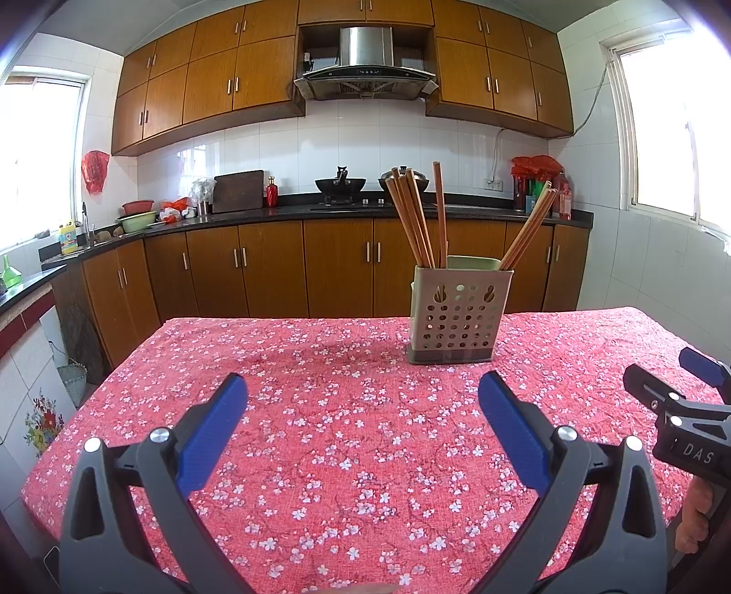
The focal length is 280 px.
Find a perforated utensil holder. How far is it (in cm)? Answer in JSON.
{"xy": [458, 302], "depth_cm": 34.3}
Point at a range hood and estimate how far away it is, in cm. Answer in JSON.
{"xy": [366, 73], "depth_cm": 123.1}
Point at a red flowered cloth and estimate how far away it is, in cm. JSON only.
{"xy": [361, 464], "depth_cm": 22.5}
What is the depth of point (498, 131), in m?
1.72
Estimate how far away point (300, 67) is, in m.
1.35
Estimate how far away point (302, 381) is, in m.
0.34
